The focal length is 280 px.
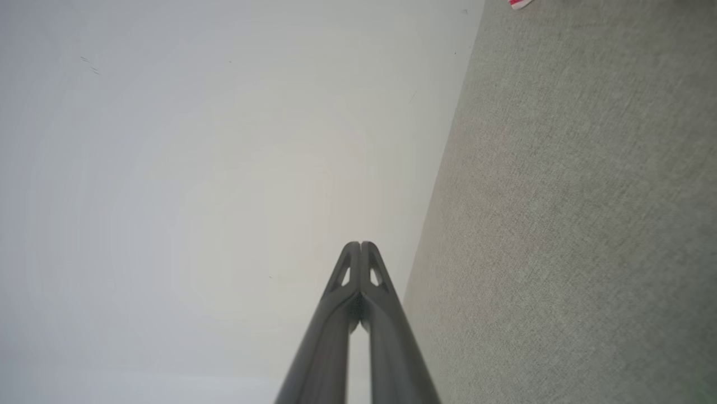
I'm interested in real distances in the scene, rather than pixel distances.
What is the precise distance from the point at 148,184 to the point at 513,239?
73.9 centimetres

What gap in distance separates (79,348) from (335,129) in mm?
1018

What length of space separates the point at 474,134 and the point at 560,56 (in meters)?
0.113

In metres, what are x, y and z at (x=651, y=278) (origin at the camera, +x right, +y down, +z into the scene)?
(0.125, 0.032, 0.112)

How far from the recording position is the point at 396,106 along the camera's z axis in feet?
1.871

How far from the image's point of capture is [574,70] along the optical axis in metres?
0.154

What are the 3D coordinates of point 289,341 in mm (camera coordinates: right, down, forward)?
(-217, 449, 891)

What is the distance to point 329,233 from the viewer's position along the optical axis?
27.95 inches

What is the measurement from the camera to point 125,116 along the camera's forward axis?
0.556m

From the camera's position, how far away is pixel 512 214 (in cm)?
20.5

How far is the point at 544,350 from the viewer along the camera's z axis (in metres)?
0.168

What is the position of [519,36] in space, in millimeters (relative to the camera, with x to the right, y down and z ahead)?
(127, -129, 210)

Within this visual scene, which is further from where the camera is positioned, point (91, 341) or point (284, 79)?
point (91, 341)

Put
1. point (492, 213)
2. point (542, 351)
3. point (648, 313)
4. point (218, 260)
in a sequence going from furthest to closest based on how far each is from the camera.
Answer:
point (218, 260) → point (492, 213) → point (542, 351) → point (648, 313)

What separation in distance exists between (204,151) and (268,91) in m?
0.198

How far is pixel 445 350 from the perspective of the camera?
304mm

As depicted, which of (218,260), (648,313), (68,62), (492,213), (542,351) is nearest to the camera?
(648,313)

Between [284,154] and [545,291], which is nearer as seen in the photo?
[545,291]

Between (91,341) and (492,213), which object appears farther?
(91,341)

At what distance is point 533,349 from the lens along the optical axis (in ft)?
0.577

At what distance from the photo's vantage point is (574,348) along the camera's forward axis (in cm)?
14.7

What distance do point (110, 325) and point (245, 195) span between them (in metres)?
0.609

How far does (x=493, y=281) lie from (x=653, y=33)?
0.179 metres
